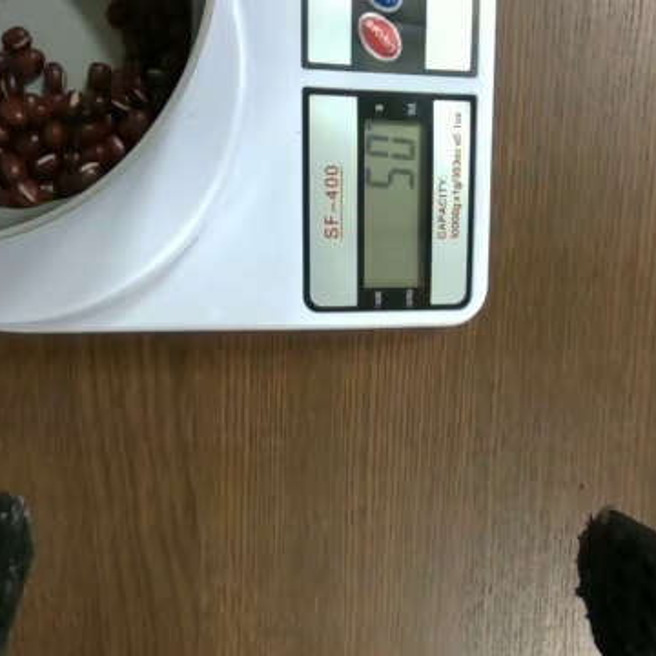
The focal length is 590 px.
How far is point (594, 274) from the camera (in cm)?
21.5
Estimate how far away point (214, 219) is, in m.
0.180
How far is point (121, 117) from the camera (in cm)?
15.3
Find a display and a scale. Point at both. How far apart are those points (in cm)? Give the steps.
Display: pixel (394, 137), depth ~ 18.6 cm
Scale: pixel (288, 217), depth ~ 18.3 cm
Gap across the image ~ 4.2 cm
Depth gap = 18.6 - 18.3 = 0.3 cm
Total distance = sqrt(gap across the image**2 + depth gap**2) = sqrt(4.2**2 + 0.3**2) = 4.2 cm
